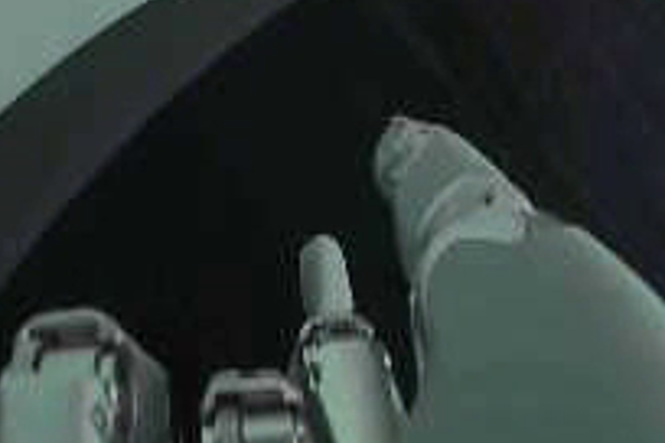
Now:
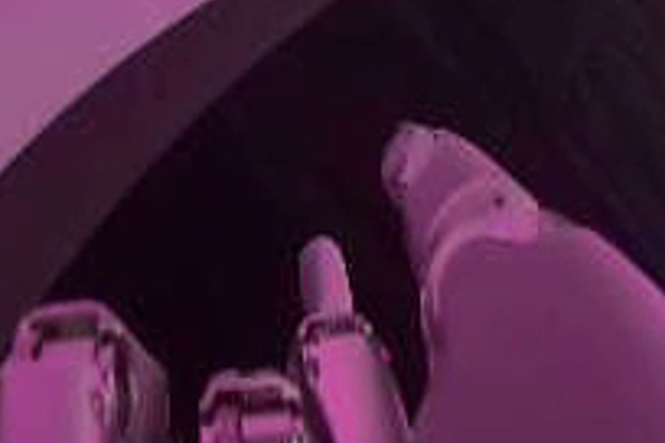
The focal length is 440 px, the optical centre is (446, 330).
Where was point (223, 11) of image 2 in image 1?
[187, 0]
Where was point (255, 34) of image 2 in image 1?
[223, 25]
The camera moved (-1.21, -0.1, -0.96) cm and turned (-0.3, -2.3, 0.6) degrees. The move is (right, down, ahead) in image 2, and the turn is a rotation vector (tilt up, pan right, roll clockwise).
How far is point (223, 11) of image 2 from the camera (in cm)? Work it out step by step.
Same point in image 1: (187, 0)
Lens distortion: too large to triangulate
Depth ≈ 23.6 cm
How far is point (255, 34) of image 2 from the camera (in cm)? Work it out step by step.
Same point in image 1: (223, 25)
Lens distortion: too large to triangulate
Depth ≈ 29.4 cm
